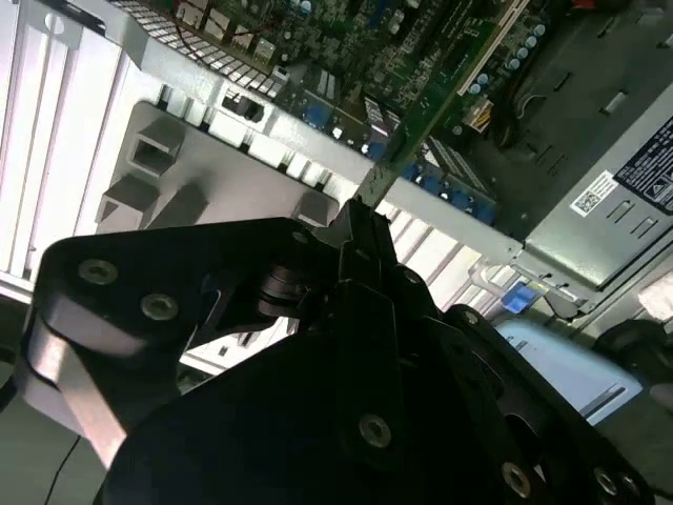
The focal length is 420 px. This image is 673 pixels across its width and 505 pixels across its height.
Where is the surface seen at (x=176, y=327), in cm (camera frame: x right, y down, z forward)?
(-2.8, 1.4, 7.2)

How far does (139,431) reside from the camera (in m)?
0.056

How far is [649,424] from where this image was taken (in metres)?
1.867

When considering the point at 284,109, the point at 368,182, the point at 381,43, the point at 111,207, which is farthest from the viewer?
the point at 111,207

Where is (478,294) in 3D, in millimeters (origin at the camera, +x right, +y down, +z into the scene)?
(163, 51, 472)

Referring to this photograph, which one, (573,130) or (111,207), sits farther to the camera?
(111,207)

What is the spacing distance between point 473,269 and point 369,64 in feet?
0.588

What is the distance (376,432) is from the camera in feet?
0.218

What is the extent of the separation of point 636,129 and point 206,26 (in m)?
0.275

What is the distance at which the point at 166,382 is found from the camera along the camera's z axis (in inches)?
2.89

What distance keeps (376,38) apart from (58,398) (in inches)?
12.55

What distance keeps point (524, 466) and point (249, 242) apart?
0.074 m

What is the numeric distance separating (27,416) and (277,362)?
1.792 m

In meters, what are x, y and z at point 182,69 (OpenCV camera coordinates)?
(-0.071, -0.083, 0.193)

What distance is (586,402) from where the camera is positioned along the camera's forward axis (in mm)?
527

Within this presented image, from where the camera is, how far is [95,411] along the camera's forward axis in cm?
6.8

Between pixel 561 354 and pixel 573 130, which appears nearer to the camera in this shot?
pixel 573 130

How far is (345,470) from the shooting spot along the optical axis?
0.207 ft

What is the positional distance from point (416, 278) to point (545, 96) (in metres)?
0.231

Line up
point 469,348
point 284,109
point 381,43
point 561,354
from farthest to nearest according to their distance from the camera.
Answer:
point 561,354 → point 381,43 → point 284,109 → point 469,348

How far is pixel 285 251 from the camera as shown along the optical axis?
0.354ft

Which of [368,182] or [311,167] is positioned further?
[311,167]

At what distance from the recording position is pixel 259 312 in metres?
0.109
